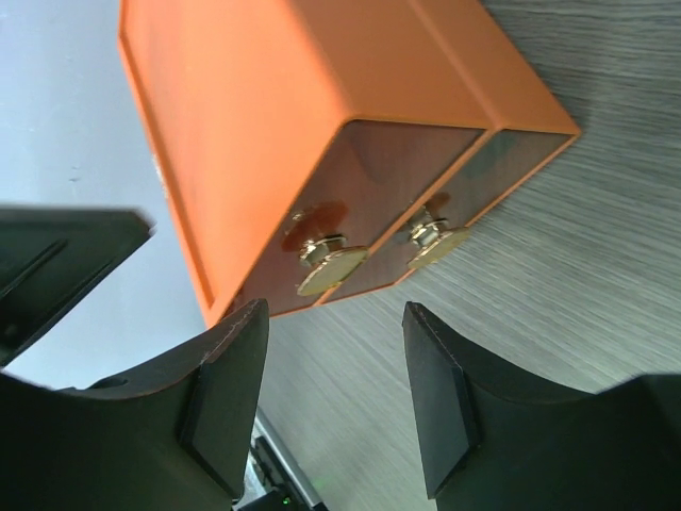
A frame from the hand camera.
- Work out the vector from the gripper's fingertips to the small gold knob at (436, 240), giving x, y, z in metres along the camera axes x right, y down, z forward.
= (0.054, -0.026, 0.075)
